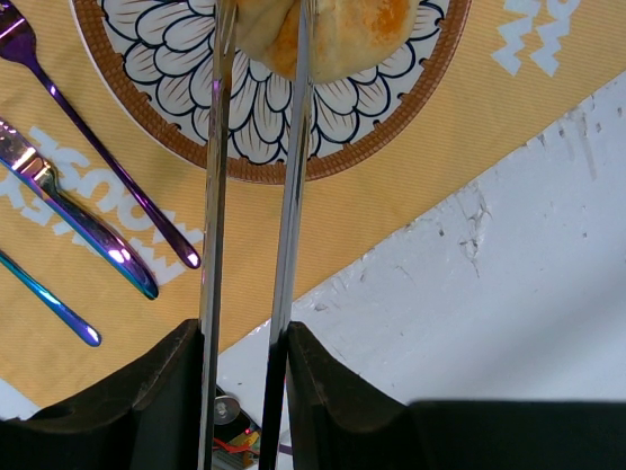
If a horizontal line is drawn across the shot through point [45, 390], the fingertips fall above it.
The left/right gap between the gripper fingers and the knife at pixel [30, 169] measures 13.2 centimetres left.
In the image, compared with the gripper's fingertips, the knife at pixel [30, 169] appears higher.
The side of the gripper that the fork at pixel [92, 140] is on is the left.
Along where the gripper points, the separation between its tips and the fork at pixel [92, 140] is 14.4 centimetres.
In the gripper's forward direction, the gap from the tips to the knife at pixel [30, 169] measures 13.1 centimetres.
